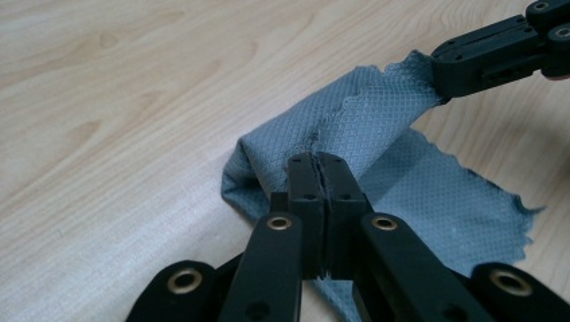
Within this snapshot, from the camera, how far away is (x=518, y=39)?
4.80 inches

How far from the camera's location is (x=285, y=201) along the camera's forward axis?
0.09 meters

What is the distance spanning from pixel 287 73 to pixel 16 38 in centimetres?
17.2

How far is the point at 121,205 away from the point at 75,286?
0.04 metres

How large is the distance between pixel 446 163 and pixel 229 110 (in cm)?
13.9

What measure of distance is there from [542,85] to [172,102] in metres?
0.29

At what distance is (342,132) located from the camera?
0.12 meters

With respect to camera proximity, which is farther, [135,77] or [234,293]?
[135,77]

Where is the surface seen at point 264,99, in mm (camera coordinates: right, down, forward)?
(-13, -39, 187)

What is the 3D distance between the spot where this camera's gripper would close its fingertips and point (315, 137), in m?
0.02

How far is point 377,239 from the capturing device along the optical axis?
0.213 ft

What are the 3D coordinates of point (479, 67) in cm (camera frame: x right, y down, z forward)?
(8.8, -4.2, 13.1)

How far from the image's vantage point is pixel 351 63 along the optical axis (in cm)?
21.7

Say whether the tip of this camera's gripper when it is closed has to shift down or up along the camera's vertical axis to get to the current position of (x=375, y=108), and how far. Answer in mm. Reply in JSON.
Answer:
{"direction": "up", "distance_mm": 30}

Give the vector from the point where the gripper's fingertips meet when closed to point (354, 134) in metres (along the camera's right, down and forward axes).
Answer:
(0.019, -0.018, 0.006)

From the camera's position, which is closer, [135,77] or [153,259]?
[153,259]

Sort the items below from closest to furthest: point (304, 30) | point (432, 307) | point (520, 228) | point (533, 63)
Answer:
point (432, 307) < point (533, 63) < point (520, 228) < point (304, 30)

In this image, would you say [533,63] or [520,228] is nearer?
[533,63]

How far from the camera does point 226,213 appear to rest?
0.15m

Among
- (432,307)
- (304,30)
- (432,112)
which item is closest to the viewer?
(432,307)

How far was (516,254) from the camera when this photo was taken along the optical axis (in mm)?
157

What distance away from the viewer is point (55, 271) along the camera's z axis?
0.400ft

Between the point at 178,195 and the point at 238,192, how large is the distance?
0.03 meters

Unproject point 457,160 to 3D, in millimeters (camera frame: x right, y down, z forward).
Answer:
(110, -1, 185)

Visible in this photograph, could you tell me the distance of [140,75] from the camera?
18.2cm

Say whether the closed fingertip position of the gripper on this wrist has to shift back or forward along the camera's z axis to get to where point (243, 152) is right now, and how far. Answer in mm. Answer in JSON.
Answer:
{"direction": "forward", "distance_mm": 28}

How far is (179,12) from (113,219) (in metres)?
0.16
